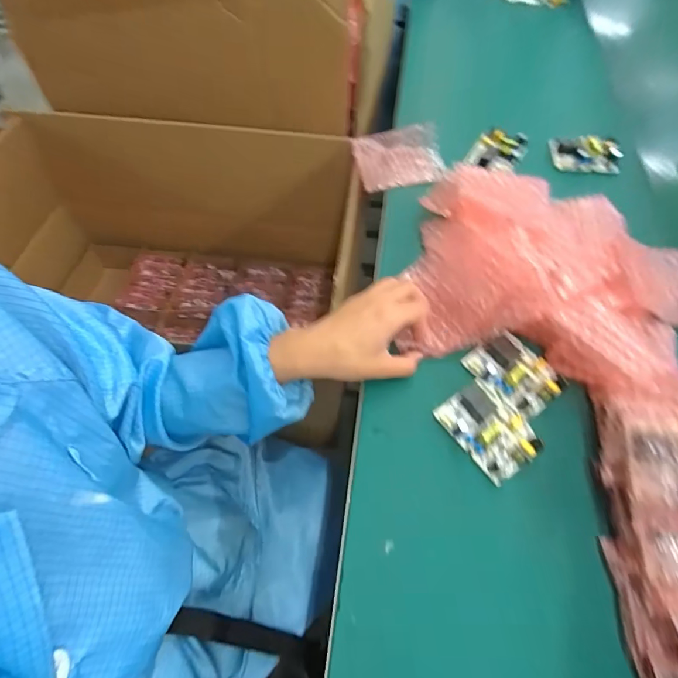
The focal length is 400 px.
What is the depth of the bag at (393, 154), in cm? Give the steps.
Edges: (356, 168), (438, 148)
Physical span: about 12.1 cm
Apparent span = sqrt((438 - 356)^2 + (168 - 148)^2) = 84 px
Distance from the camera = focal length * physical span / apparent span = 400 * 12.1 / 84 = 57.6 cm
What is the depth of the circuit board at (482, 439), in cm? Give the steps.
Edges: (456, 392), (523, 466)
Physical span: about 9.0 cm
Apparent span = sqrt((523 - 456)^2 + (466 - 392)^2) = 100 px
Distance from the camera = focal length * physical span / apparent span = 400 * 9.0 / 100 = 36.0 cm
